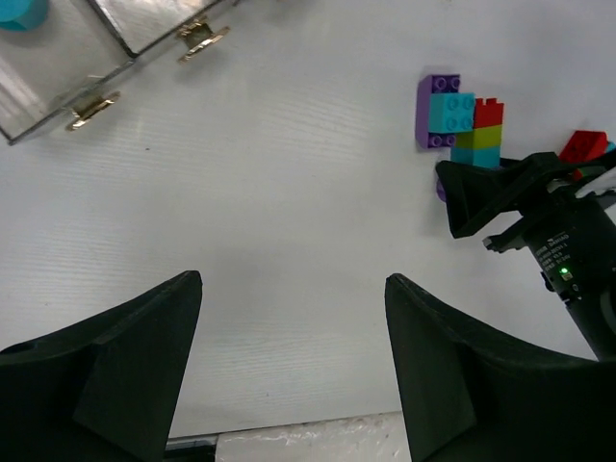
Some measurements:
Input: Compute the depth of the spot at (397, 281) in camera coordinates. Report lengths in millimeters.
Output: I'd say 130mm.
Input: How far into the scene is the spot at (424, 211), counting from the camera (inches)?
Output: It's roughly 14.8in from the lens.
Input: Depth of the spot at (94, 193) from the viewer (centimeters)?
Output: Depth: 27.0cm.
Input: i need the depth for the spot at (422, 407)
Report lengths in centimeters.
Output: Estimated at 10.1cm.
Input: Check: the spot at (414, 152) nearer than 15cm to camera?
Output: Nope
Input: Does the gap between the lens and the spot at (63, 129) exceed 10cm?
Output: Yep
